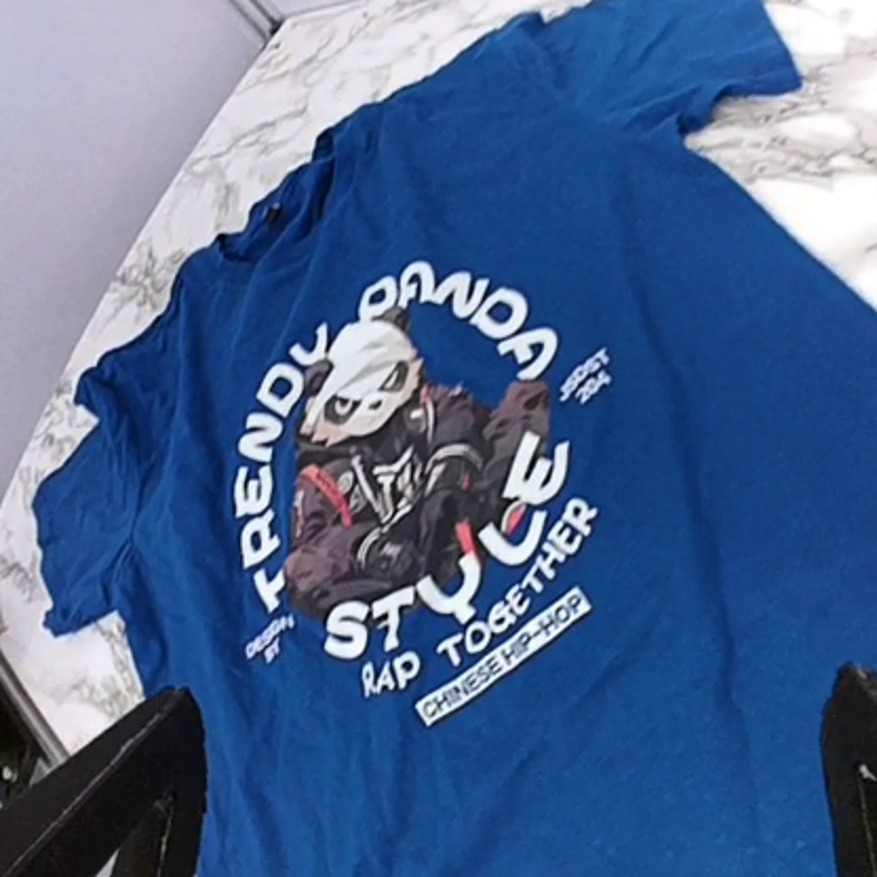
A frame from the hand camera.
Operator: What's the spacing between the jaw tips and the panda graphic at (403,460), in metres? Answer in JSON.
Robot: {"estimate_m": 0.284}
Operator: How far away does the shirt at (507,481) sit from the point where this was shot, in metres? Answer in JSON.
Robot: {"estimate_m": 0.339}
